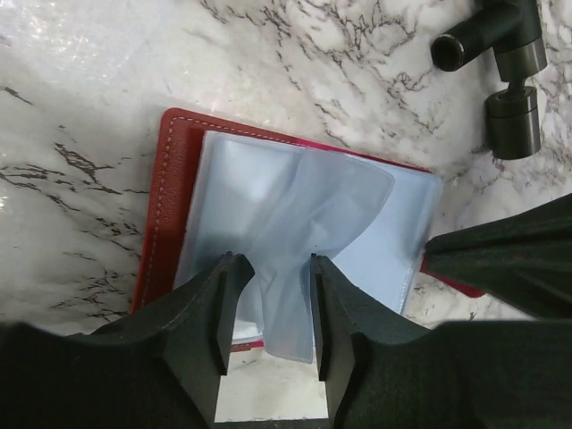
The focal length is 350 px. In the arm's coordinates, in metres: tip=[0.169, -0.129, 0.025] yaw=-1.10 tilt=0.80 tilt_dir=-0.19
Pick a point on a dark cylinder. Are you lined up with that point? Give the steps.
Dark cylinder: at (459, 45)
Where the gripper would land if it went straight down: (259, 254)
Error right in the image ≈ 0.106 m
Error up in the image ≈ 0.096 m
Image right, in the arm's axes = (cos(yaw), sin(yaw)) = (cos(-1.10), sin(-1.10)) = (0.454, -0.891)
Image up, in the arm's axes = (-sin(yaw), cos(yaw)) = (0.891, 0.454)
Move = error right · image right + error up · image up = 0.106 · (0.454, -0.891) + 0.096 · (0.891, 0.454) = (0.134, -0.051) m
Goal = tip + move = (0.169, -0.129) + (0.134, -0.051) = (0.303, -0.180) m
Distance to move = √(0.134² + (-0.051)²) = 0.143 m
Lined up (within 0.02 m)? 0.143 ≥ 0.02, so no
